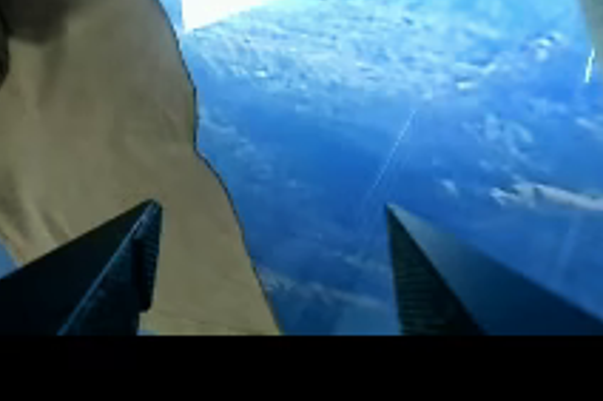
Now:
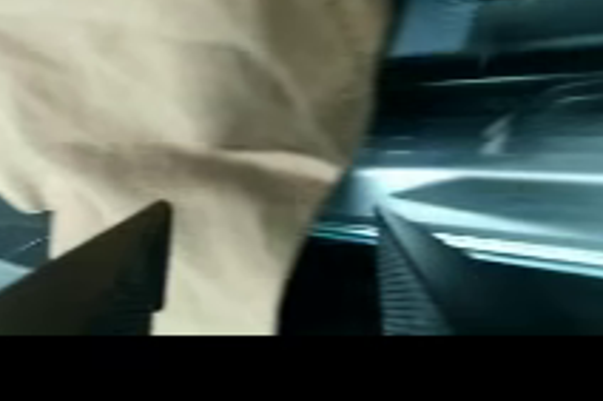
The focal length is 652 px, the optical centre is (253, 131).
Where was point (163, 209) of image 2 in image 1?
on the gripper
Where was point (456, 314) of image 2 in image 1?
on the gripper
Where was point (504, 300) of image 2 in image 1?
on the gripper
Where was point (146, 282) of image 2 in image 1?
on the gripper
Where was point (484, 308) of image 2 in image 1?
on the gripper
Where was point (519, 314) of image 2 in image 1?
on the gripper
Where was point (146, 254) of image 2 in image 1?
on the gripper
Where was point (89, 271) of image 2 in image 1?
on the gripper
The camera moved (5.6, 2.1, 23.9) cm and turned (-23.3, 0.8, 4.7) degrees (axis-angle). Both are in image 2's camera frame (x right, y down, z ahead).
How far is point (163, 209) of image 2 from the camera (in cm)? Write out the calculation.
Match in image 1: it moves with the camera, so can't triangulate
Depth ~ 15.9 cm
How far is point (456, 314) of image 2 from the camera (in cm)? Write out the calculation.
Match in image 1: it moves with the camera, so can't triangulate
Depth ~ 11.4 cm
